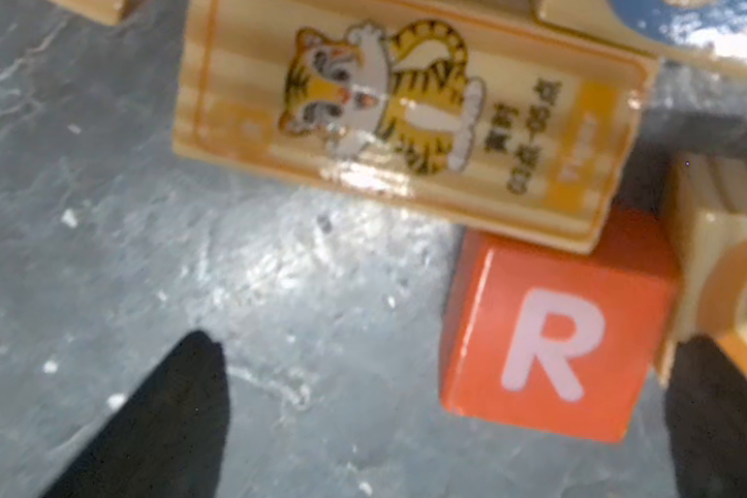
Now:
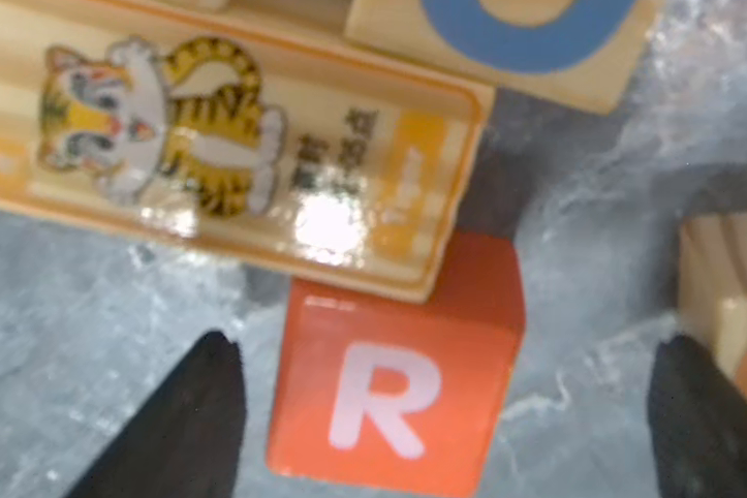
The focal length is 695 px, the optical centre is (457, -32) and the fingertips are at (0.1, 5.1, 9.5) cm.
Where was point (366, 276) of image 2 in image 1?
[542, 229]
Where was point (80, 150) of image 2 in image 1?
[314, 117]
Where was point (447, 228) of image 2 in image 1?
[613, 185]
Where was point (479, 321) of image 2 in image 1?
[638, 271]
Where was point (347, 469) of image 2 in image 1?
[515, 410]
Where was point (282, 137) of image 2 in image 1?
[481, 105]
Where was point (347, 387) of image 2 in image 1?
[522, 331]
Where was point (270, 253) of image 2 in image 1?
[462, 208]
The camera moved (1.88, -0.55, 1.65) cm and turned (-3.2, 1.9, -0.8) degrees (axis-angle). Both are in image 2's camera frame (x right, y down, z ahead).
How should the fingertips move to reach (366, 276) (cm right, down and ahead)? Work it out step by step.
Match in image 1: (542, 229)
Lens distortion: small
Without the rotation = (542, 229) rotated by (3.2, -1.9, 0.8) degrees = (514, 186)
Parallax in x = 514 − 366 = 148 px
Pixels from centre = 514 − 457 = 57 px
Depth = (focal length × move right − pixels from centre × move ahead) ÷ parallax = (695 × 1.88 − 57 × 1.65) ÷ 148 = (1306.6 − 94.05) ÷ 148 = 1212.55 ÷ 148 = 8.2 cm
Right of the camera ≈ -1.1 cm
Down from the camera ≈ 3.4 cm
Offset = (right, down, depth) − fingertips = (-1.1, 3.4, 8.2) − (0.1, 5.1, 9.5) = (-1.2, -1.7, -1.3) cm
If I closed now, would that point be between the fingertips? no
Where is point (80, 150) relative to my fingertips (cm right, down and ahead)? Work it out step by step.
Match in image 1: (314, 117)
Lens distortion: small
Without the rotation = (314, 117) rotated by (3.2, -1.9, 0.8) degrees = (290, 76)
Parallax in x = 290 − 80 = 210 px
Pixels from centre = 290 − 457 = -167 px
Depth = (focal length × move right − pixels from centre × move ahead) ÷ parallax = (695 × 1.88 − (-167) × 1.65) ÷ 210 = (1306.6 − (-275.55)) ÷ 210 = 1582.15 ÷ 210 = 7.5 cm
Right of the camera ≈ -4.1 cm
Down from the camera ≈ 1.8 cm
Offset = (right, down, depth) − fingertips = (-4.1, 1.8, 7.5) − (0.1, 5.1, 9.5) = (-4.2, -3.3, -2.0) cm
If I closed now, would that point be between the fingertips? no
